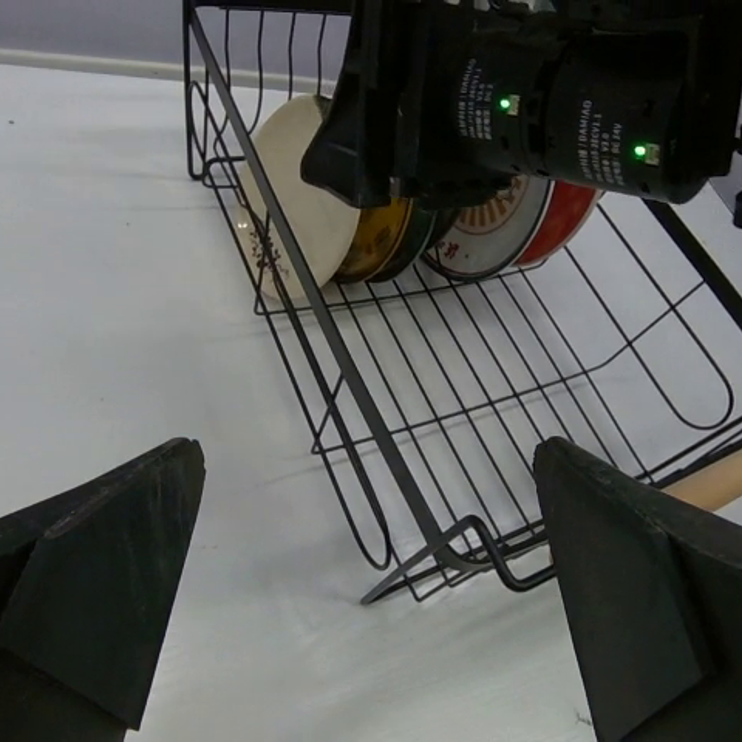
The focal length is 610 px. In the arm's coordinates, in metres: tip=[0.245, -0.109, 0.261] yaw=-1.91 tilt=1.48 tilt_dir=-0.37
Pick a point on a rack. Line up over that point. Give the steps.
Rack: at (430, 382)
Where the gripper would land: (247, 638)
Gap right in the picture ≈ 0.121 m
Gap up in the picture ≈ 0.202 m
Picture right, in the arm's axes = (cos(yaw), sin(yaw)) = (cos(-1.91), sin(-1.91)) = (-0.333, -0.943)
Picture up, in the arm's axes = (-sin(yaw), cos(yaw)) = (0.943, -0.333)
Move = gap right × picture right + gap up × picture up = 0.121 × (-0.333, -0.943) + 0.202 × (0.943, -0.333) = (0.150, -0.181) m
New position = tip + move = (0.245, -0.109) + (0.150, -0.181) = (0.395, -0.290) m
Distance to move = √(0.150² + (-0.181)²) = 0.235 m
Lined up before moving (within 0.02 m)? 0.235 ≥ 0.02, so no
